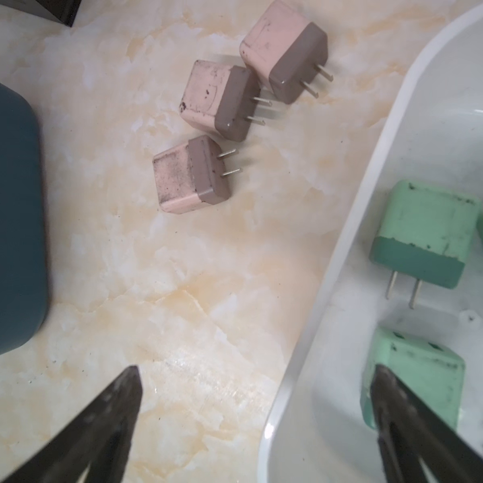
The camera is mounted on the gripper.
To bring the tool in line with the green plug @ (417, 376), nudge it right.
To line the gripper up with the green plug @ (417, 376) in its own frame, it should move 8.0 cm to the right and 3.2 cm down.
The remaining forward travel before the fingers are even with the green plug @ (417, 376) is 3.1 cm.
